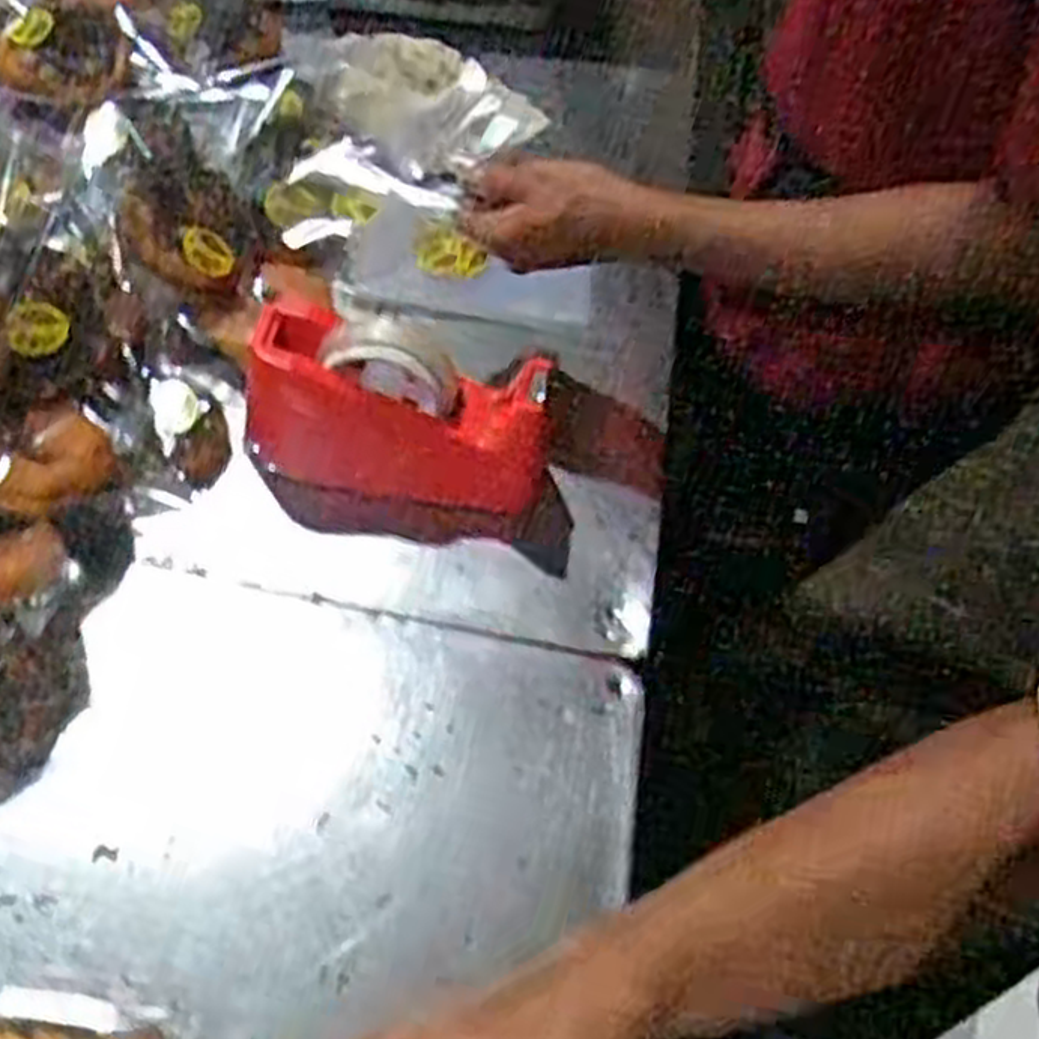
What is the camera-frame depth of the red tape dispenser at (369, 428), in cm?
76.1
